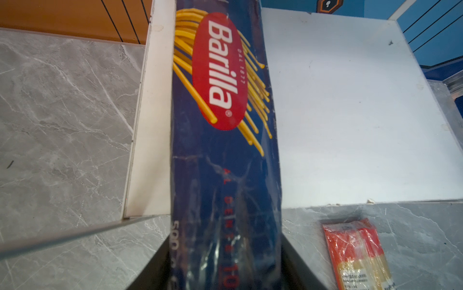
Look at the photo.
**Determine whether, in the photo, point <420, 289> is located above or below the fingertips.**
below

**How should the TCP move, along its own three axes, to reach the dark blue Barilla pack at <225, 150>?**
right: 0.0 inches, up: 1.9 inches, forward: 0.3 inches

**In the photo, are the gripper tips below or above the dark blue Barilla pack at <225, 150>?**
below

